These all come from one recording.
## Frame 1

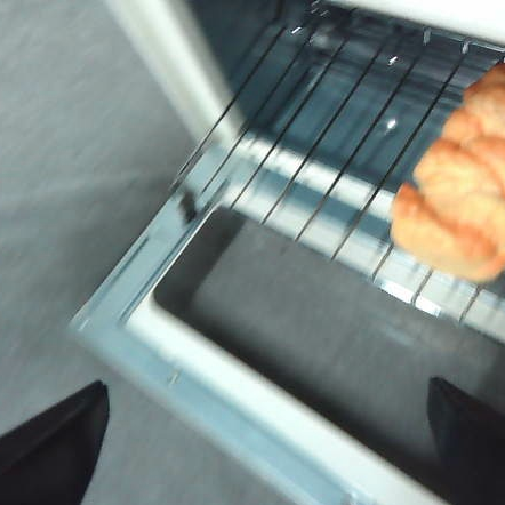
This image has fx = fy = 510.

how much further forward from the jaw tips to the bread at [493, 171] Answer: Around 111 millimetres.
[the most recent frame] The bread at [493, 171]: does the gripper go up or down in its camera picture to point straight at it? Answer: Up.
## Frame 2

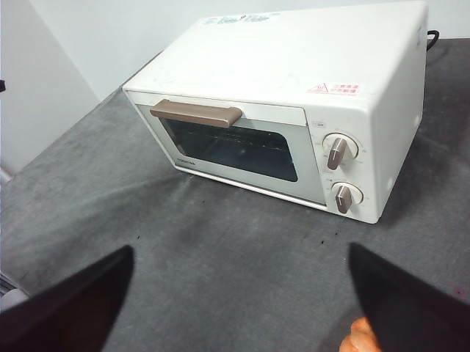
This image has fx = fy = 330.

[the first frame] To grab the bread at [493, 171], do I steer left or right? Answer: Right.
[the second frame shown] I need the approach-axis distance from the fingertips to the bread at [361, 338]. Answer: Around 129 millimetres.
